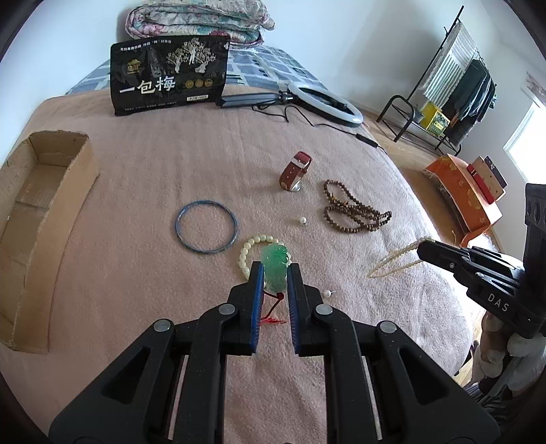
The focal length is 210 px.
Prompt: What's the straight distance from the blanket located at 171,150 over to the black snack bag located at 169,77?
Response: around 173 mm

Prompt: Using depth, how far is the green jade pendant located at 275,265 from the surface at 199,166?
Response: around 215 mm

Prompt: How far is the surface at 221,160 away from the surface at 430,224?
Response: around 466 mm

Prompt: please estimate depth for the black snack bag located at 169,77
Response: around 300 mm

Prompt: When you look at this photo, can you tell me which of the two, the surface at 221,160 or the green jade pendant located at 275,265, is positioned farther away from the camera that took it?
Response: the surface at 221,160

